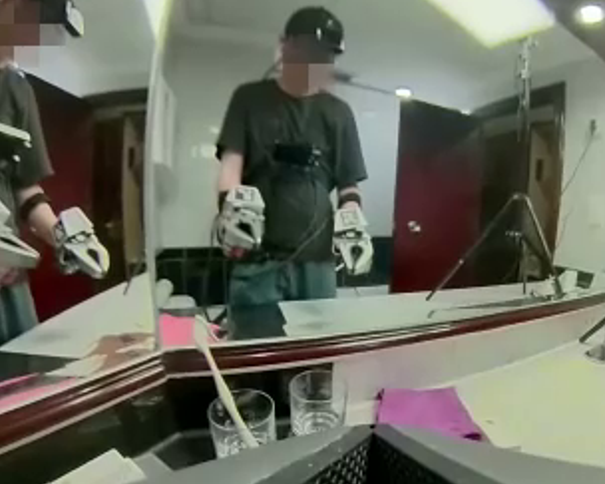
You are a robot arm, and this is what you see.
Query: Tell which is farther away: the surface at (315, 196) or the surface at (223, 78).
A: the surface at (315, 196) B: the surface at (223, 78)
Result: B
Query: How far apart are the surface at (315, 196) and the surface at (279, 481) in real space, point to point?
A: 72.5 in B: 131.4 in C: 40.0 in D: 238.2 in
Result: C
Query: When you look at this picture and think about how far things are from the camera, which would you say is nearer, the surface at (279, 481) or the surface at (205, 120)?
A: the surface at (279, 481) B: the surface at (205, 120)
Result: A
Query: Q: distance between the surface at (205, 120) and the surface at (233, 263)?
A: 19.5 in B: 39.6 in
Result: B
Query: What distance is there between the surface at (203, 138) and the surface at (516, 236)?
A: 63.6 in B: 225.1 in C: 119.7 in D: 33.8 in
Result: A
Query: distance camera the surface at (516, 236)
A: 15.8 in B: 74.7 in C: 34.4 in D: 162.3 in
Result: C
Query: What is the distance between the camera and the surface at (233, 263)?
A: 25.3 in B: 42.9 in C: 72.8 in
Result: B
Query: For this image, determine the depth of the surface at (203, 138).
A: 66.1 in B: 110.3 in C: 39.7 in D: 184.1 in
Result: A
